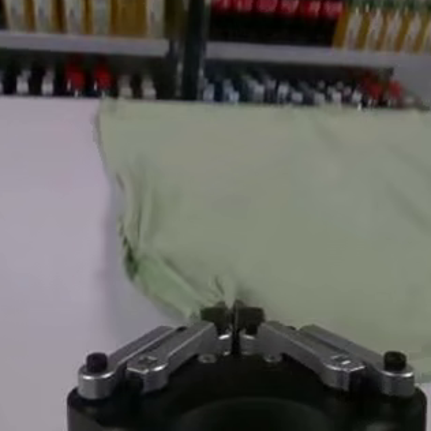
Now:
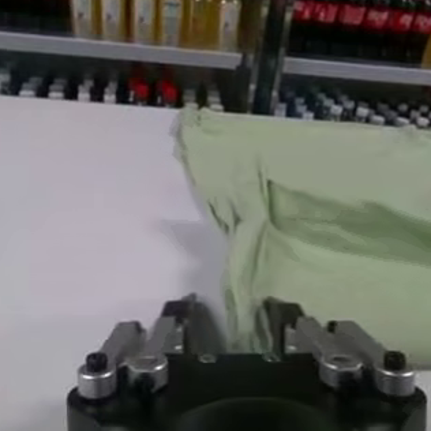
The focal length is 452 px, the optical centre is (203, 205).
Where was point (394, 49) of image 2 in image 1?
[307, 33]
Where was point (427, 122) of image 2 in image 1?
[340, 97]
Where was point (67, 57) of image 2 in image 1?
[2, 50]
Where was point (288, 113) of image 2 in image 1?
[216, 95]
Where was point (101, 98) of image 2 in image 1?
[38, 88]
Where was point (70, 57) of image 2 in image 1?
[5, 50]
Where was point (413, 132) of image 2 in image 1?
[292, 111]
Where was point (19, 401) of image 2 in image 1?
out of view
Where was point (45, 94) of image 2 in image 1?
out of view
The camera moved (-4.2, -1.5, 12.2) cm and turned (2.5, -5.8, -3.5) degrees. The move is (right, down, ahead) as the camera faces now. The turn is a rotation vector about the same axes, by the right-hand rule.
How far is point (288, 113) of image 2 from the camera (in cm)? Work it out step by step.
In image 1: (216, 95)
Lens distortion: small
Without the rotation = (216, 95) rotated by (-2.5, 5.8, 3.5) degrees = (268, 117)
Shift in x = 268 − 288 = -20 px
Pixels from centre = 268 − 203 = 65 px
Depth = (focal length × move right − pixels from centre × move ahead) ÷ shift = (452 × (-4.2) − 65 × 12.2) ÷ (-20) = (-1898.4 − 793) ÷ (-20) = -2691.4 ÷ (-20) = 134.6 cm
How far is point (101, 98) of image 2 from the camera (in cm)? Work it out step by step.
In image 1: (38, 88)
Lens distortion: small
Without the rotation = (38, 88) rotated by (-2.5, 5.8, 3.5) degrees = (96, 104)
Shift in y = 104 − 98 = 6 px, too small to triangulate
Depth ≈ 121.5 cm
